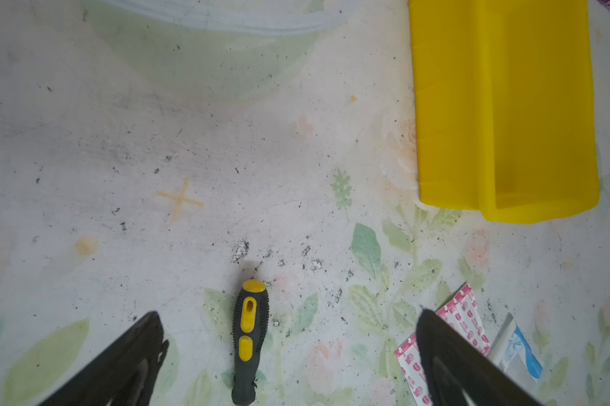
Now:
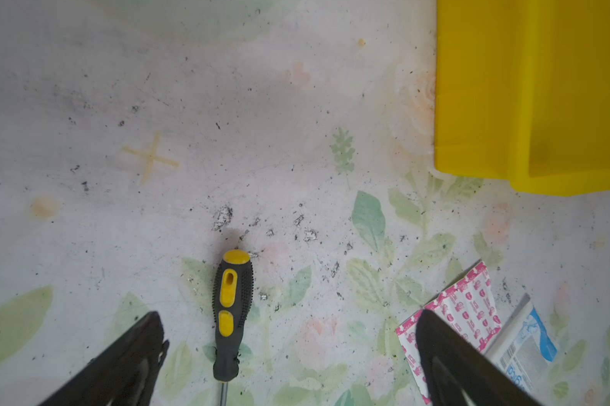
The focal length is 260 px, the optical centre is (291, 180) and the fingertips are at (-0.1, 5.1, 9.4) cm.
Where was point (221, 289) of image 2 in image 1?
[241, 316]
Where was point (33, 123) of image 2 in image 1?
[83, 173]
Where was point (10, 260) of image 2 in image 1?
[54, 295]
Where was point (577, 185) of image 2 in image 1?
[538, 214]
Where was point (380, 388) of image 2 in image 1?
out of view
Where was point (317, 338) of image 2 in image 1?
[324, 362]
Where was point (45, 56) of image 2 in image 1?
[96, 117]
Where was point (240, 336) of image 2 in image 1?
[258, 361]
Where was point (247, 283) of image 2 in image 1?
[264, 309]
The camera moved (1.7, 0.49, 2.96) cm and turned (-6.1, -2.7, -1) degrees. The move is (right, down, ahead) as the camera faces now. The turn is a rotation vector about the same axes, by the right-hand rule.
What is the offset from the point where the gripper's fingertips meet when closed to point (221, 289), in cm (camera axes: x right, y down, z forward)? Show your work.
Match in image 1: (241, 316)
Lens distortion: small
Corrected for the turn = (241, 316) rotated by (6.1, 2.7, 1) degrees = (254, 281)
Shift in x = 254 - 221 = 33 px
Pixels from centre = 254 - 291 = -37 px
Depth = (focal length × move right - pixels from centre × move ahead) / shift = (260 × 1.7 - (-37) × 2.96) / 33 = (442 - (-109.52)) / 33 = 551.52 / 33 = 16.7 cm
Right of the camera ≈ -4.5 cm
Down from the camera ≈ 6.6 cm
From the fingertips = (right, down, depth) - fingertips = (-4.5, 6.6, 16.7) - (-0.1, 5.1, 9.4) = (-4.4, 1.5, 7.3) cm
Would closing now pinch that exact spot? no
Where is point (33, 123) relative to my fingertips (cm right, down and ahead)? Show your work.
Match in image 1: (83, 173)
Lens distortion: small
Corrected for the turn = (83, 173) rotated by (6.1, 2.7, 1) degrees = (101, 142)
Shift in x = 101 - 33 = 68 px
Pixels from centre = 101 - 291 = -190 px
Depth = (focal length × move right - pixels from centre × move ahead) / shift = (260 × 1.7 - (-190) × 2.96) / 68 = (442 - (-562.4)) / 68 = 1004.4 / 68 = 14.8 cm
Right of the camera ≈ -14.7 cm
Down from the camera ≈ -3.0 cm
From the fingertips = (right, down, depth) - fingertips = (-14.7, -3.0, 14.8) - (-0.1, 5.1, 9.4) = (-14.6, -8.1, 5.4) cm
Would closing now pinch that exact spot? no
